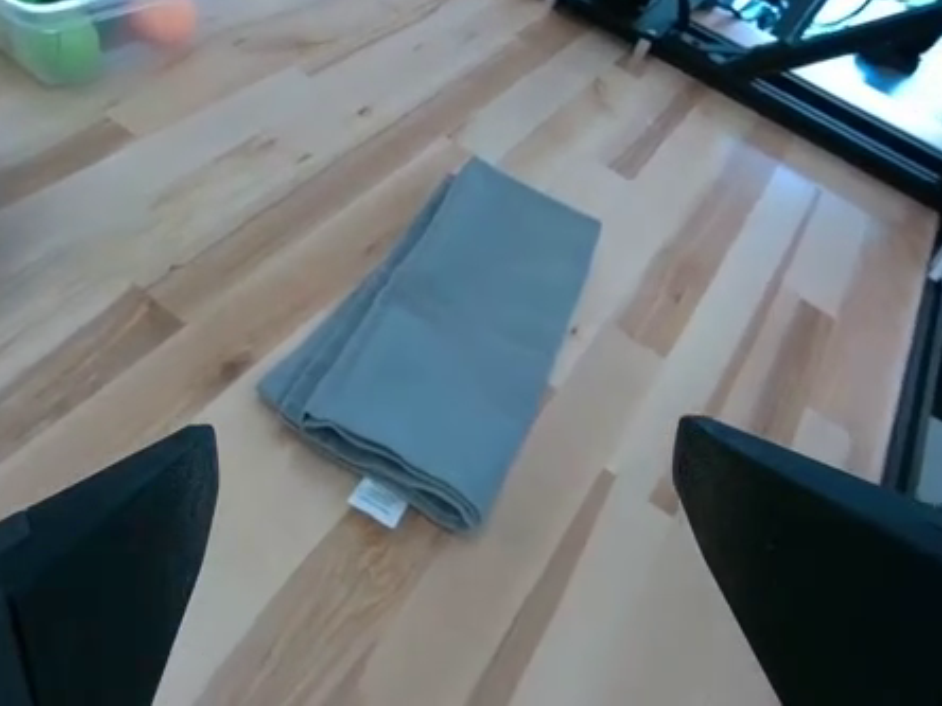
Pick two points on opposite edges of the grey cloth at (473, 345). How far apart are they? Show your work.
True size ≈ 12.2 cm
Edges: (365, 278), (544, 389)
Size in pixels = √((544 - 365)² + (389 - 278)²) = 211 px
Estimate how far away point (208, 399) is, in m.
0.349
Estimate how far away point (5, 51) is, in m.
0.472
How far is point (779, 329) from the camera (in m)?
0.473
